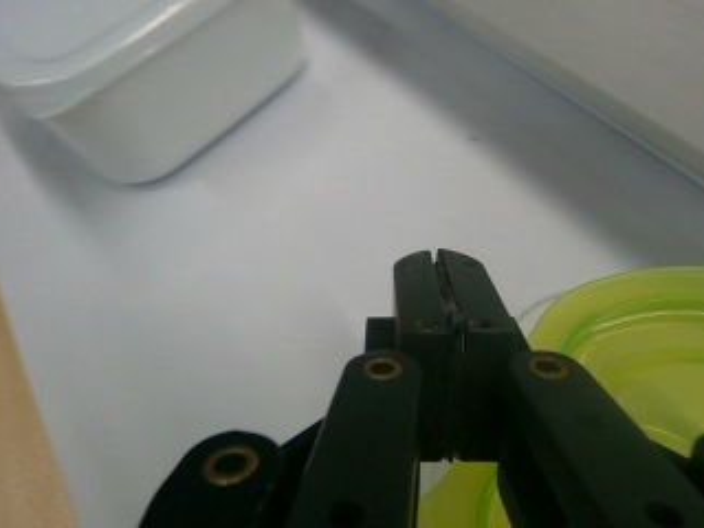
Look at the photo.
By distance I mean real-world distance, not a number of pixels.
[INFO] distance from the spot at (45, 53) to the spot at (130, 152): 4.3 centimeters.
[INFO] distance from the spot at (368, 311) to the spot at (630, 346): 8.6 centimeters.
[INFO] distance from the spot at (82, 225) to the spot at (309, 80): 12.3 centimeters.
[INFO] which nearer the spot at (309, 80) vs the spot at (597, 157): The spot at (597, 157).
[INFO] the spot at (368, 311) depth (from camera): 17.4 centimeters.
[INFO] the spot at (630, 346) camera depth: 13.6 centimeters.
